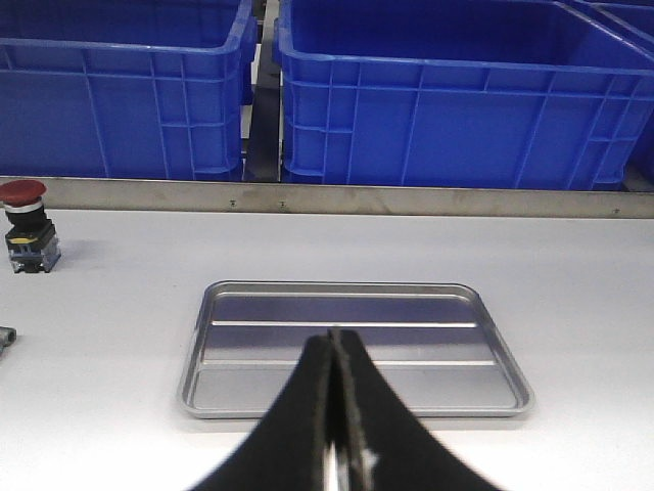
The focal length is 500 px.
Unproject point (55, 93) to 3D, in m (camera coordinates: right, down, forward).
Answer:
(-0.266, -0.139, 0.504)

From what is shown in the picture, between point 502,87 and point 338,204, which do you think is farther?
point 338,204

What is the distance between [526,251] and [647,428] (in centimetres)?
23.1

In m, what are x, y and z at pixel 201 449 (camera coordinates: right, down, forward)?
(-0.072, 0.128, 0.301)

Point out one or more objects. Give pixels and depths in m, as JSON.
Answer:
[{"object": "grey metal tray", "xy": [429, 353], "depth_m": 0.381}]

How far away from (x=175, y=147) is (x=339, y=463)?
1.628 feet

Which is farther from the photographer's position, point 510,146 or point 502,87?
point 510,146

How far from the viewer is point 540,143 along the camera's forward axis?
56.7 centimetres

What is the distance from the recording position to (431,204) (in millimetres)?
595

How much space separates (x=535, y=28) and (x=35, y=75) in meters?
0.703

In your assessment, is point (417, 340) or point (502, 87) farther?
point (502, 87)

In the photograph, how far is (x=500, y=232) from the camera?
56.9 cm

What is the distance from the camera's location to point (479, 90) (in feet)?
1.714

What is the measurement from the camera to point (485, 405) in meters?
0.339

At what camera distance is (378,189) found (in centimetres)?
58.2

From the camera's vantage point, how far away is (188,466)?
29.0 centimetres

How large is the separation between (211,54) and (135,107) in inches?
3.95

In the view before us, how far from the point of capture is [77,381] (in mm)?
344
